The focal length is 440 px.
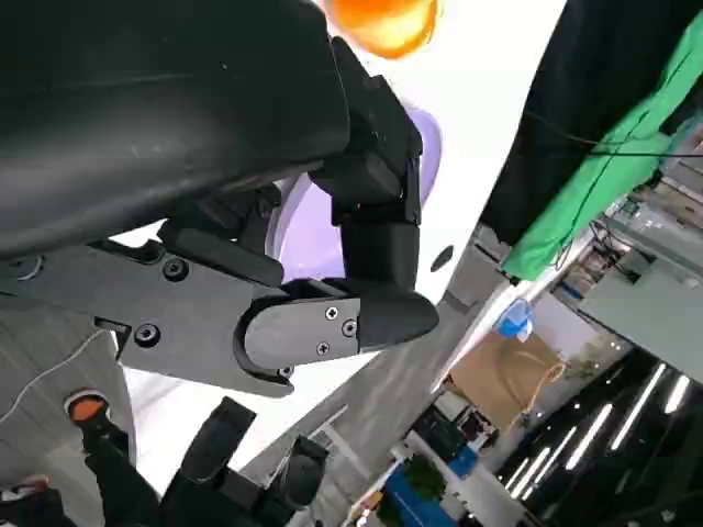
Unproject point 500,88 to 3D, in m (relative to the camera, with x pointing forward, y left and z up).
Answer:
(0.468, -0.155, 0.193)

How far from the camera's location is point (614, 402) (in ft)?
15.840

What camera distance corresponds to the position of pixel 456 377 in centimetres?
130.8

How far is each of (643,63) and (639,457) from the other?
15.593ft

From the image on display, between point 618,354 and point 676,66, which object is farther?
point 618,354

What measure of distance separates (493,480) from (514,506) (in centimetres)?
36.1

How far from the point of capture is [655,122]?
29.42 inches

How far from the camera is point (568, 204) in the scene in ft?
2.565

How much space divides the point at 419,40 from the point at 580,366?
6408mm

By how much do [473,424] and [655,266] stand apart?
5.119 meters

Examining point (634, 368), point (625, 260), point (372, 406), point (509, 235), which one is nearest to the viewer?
point (509, 235)

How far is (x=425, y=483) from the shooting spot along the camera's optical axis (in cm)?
535.9

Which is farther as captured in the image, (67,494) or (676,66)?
(67,494)

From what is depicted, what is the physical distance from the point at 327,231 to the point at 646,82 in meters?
0.547

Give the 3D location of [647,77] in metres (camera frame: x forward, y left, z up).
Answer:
(0.610, -0.414, 0.269)

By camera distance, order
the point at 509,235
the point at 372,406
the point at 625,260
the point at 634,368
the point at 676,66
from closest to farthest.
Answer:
the point at 676,66 < the point at 509,235 < the point at 625,260 < the point at 372,406 < the point at 634,368

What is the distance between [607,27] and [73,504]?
2.336 meters

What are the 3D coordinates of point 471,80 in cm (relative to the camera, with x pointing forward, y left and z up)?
(41.4, -11.0, 17.8)

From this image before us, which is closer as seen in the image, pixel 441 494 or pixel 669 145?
pixel 669 145

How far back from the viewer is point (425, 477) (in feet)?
17.775

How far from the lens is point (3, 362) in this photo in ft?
3.683

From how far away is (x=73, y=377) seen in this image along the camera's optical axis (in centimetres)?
134.3

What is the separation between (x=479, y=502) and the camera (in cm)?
528.7
